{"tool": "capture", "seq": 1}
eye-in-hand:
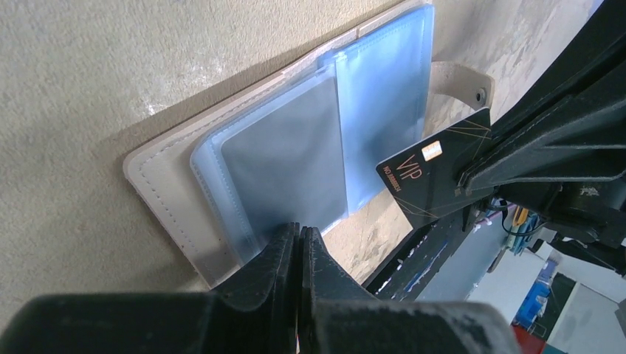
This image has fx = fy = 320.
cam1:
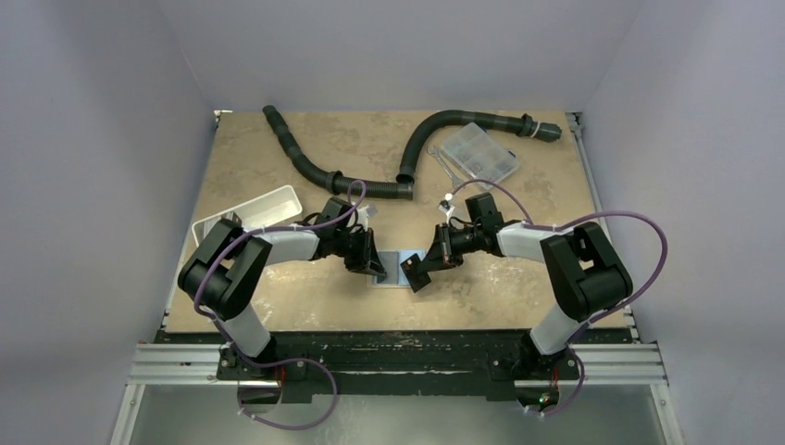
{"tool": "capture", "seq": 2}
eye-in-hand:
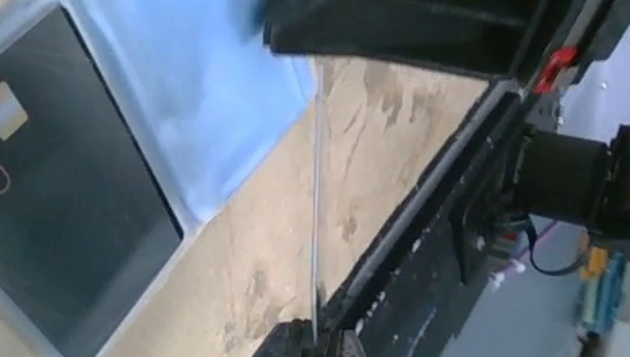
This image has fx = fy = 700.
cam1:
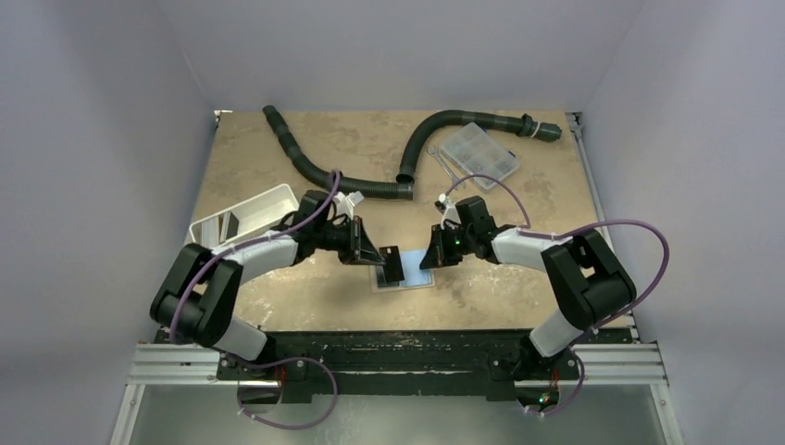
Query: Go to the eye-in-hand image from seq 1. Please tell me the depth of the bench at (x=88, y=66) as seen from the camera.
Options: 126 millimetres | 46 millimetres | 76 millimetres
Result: 76 millimetres
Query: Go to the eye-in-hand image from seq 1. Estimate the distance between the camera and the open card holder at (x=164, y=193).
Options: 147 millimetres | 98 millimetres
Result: 98 millimetres
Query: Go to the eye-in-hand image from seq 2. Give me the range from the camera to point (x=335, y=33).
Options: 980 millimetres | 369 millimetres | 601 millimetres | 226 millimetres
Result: 226 millimetres
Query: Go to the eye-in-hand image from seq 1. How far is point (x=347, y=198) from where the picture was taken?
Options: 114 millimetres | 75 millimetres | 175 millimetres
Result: 175 millimetres
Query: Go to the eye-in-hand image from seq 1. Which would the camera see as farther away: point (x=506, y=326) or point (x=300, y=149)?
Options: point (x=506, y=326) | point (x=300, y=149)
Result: point (x=300, y=149)
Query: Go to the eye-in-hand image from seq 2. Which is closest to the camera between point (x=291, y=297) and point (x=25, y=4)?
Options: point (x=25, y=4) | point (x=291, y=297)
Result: point (x=25, y=4)
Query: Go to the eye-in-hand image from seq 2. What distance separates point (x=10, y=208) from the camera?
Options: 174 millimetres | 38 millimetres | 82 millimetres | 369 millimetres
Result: 174 millimetres
